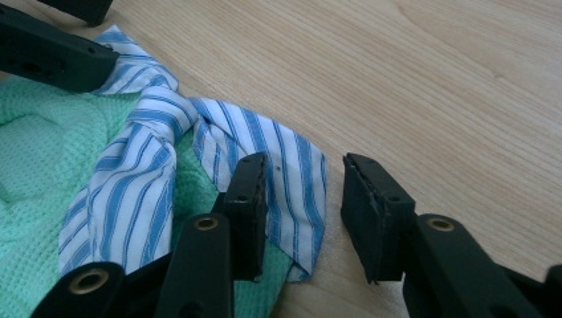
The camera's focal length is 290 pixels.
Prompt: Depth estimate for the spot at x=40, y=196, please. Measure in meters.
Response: 0.113 m

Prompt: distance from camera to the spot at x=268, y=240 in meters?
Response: 0.094 m

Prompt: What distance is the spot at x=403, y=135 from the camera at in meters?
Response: 0.117 m

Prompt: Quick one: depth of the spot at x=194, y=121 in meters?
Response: 0.120 m

